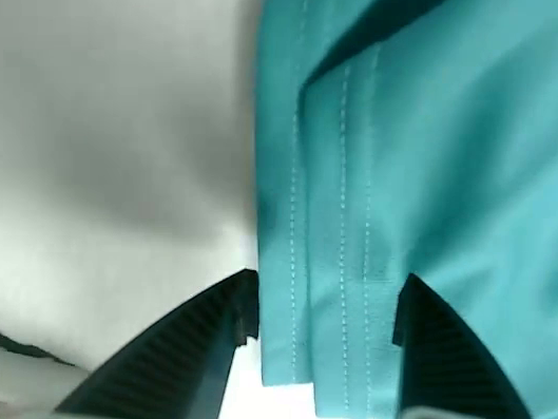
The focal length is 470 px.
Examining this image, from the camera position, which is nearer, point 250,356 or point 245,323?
point 245,323

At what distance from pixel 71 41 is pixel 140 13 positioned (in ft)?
0.061

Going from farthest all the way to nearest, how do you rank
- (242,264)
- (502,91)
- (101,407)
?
(242,264) → (502,91) → (101,407)

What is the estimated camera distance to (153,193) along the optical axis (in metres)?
0.129

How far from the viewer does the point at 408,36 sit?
0.109 m

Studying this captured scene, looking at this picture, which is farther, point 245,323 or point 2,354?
point 2,354

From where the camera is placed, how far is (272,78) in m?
0.114

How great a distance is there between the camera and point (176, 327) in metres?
0.103

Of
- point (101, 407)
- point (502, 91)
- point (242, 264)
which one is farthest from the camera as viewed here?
point (242, 264)

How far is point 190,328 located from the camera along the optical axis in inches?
4.08

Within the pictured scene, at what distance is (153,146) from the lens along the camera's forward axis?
12.3 centimetres

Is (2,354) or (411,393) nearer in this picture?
(411,393)

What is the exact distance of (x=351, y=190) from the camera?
0.406ft

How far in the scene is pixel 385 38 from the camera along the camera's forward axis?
111 millimetres

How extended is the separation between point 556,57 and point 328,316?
0.088 meters

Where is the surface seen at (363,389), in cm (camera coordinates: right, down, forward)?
(2.7, 5.8, 15.1)

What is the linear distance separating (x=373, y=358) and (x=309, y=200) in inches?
2.20

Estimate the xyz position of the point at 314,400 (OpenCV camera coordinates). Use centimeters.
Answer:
(1.2, 6.3, 15.6)

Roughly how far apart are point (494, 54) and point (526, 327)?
0.081 m

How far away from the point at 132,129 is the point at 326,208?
2.12 inches

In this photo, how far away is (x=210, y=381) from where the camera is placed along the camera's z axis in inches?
3.79

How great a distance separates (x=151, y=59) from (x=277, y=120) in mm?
33

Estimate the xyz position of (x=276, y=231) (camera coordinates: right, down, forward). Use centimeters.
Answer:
(-0.1, 0.6, 13.0)
